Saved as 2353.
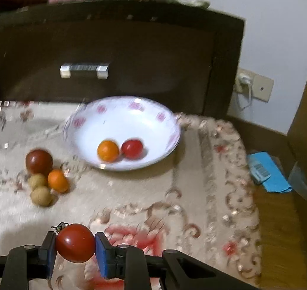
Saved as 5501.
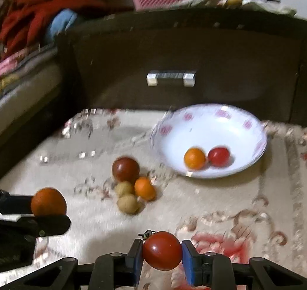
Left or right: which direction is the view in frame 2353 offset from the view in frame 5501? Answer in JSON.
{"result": "right"}

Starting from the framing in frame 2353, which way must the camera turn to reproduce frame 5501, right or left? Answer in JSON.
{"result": "left"}

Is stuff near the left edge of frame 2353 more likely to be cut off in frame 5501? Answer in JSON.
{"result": "no"}

